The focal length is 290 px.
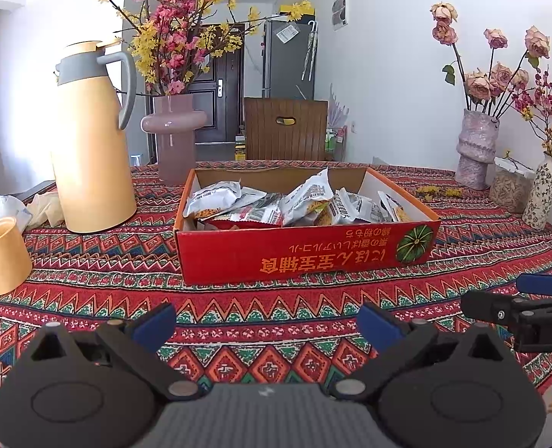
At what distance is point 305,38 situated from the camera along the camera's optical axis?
8.746 feet

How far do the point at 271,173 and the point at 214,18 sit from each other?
450.1 cm

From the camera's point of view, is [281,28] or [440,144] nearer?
[440,144]

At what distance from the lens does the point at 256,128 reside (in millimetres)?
1277

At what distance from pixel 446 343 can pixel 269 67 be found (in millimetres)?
3256

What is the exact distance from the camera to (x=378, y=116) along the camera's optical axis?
160.0 centimetres

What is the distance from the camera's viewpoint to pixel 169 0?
364 mm

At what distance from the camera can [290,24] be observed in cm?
258.0

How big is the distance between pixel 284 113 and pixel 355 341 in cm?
120.9

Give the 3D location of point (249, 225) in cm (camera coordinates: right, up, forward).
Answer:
(-2.9, -0.1, 31.3)

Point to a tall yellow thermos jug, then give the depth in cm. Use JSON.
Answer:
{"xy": [92, 141], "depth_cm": 34.7}

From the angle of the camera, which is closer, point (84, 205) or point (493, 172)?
point (84, 205)

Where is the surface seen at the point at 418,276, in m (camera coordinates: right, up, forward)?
(0.186, -0.066, 0.333)

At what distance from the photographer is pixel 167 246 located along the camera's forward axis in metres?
0.371

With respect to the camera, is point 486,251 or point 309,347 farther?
point 486,251

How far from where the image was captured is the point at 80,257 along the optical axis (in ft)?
1.085

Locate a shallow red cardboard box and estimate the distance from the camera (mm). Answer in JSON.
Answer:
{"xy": [309, 257], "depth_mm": 311}

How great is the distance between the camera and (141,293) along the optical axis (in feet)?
0.933

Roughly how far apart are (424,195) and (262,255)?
1.643 feet
